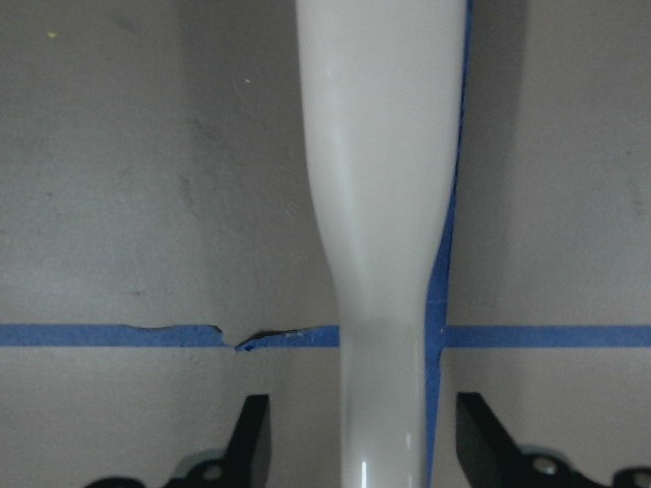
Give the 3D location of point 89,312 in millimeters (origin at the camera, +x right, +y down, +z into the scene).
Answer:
(-93, 27, 189)

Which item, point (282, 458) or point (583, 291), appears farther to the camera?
point (282, 458)

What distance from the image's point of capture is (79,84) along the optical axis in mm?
162

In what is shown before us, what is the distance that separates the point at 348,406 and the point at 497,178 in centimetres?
9.7

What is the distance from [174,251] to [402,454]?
0.108 meters

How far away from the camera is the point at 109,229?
178 millimetres

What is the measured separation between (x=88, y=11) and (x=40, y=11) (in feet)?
0.051

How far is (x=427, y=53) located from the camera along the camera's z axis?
10.8 centimetres

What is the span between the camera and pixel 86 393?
0.202 m

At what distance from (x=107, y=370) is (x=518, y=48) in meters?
0.197

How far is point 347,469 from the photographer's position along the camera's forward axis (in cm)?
12.9

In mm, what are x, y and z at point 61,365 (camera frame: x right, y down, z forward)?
(-108, 50, 197)

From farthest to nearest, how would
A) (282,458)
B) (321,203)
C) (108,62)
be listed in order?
(282,458) → (108,62) → (321,203)

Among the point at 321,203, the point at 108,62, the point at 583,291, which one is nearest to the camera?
the point at 321,203

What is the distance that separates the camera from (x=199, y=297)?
187mm

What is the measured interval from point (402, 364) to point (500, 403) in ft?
0.331

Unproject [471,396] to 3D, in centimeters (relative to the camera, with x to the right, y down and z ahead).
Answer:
(4.5, 4.7, 14.8)

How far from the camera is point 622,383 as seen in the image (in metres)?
0.198

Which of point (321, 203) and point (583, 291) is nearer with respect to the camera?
point (321, 203)

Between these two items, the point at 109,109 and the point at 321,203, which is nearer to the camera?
the point at 321,203

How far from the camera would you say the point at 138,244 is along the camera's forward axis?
0.180 meters

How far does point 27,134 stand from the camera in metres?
0.168

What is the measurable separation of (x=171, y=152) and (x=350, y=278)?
0.087m
